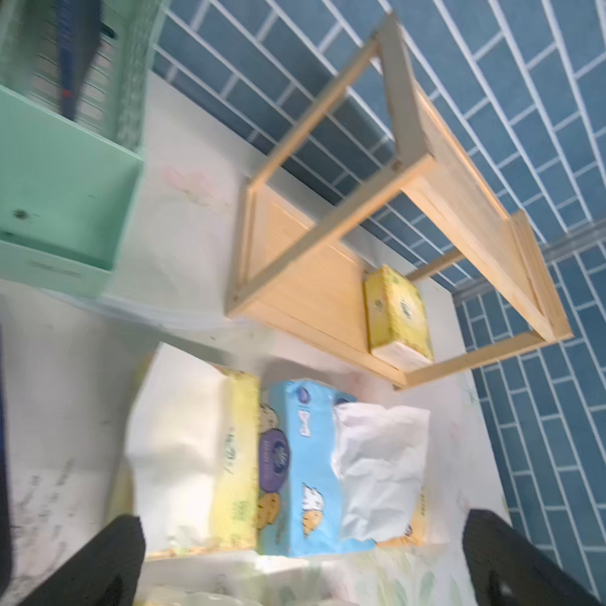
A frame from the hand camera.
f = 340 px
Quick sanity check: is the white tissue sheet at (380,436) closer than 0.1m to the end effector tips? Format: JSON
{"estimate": false}
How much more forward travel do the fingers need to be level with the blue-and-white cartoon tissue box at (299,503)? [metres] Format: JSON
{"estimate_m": 0.121}
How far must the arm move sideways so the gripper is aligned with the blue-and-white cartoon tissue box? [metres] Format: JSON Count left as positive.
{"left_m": 0.003}
